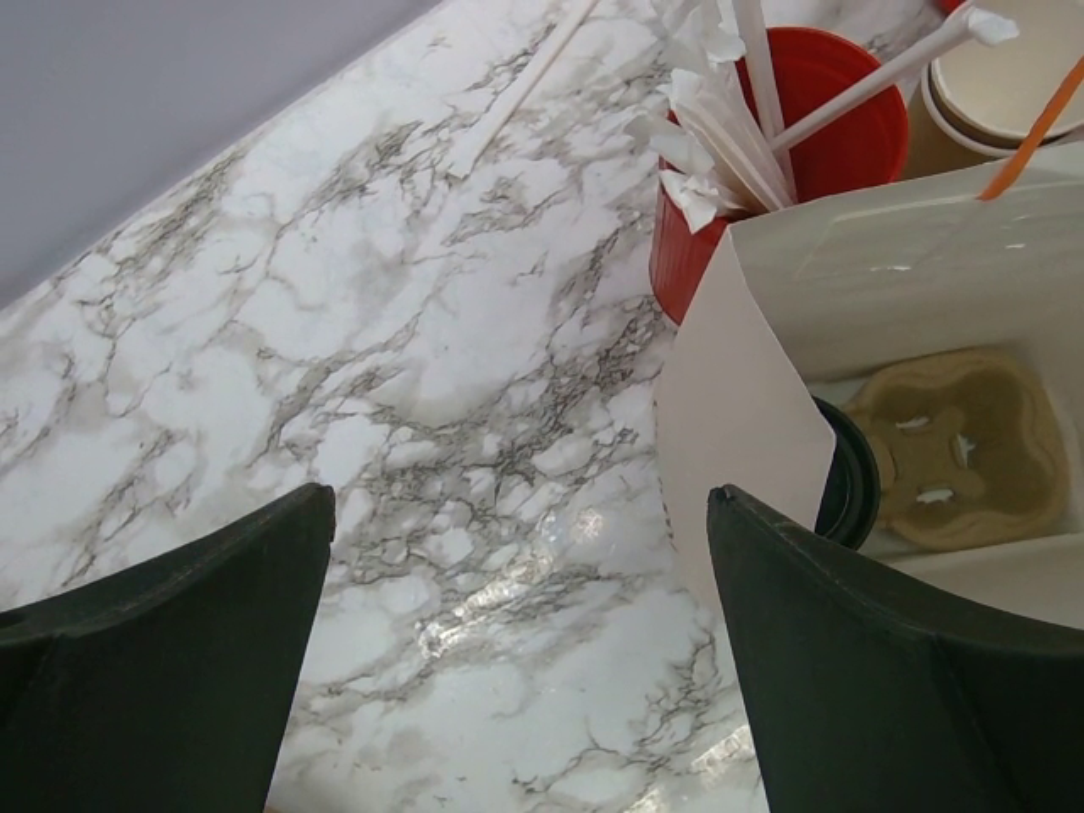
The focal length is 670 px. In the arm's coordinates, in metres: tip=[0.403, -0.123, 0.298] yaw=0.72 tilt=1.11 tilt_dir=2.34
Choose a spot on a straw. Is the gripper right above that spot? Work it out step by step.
Straw: at (1018, 161)
Where the gripper would land: (588, 547)
Gap right in the picture ≈ 0.120 m
Gap up in the picture ≈ 0.078 m
Picture right, in the arm's axes = (cos(yaw), sin(yaw)) = (cos(0.72), sin(0.72)) = (0.752, 0.659)
Picture up, in the arm's axes = (-sin(yaw), cos(yaw)) = (-0.659, 0.752)
Move = gap right × picture right + gap up × picture up = 0.120 × (0.752, 0.659) + 0.078 × (-0.659, 0.752) = (0.039, 0.138) m
New position = tip + move = (0.403, -0.123) + (0.039, 0.138) = (0.442, 0.015) m
Length of the move = √(0.039² + 0.138²) = 0.143 m
Lined up (within 0.02 m)? 0.143 ≥ 0.02, so no
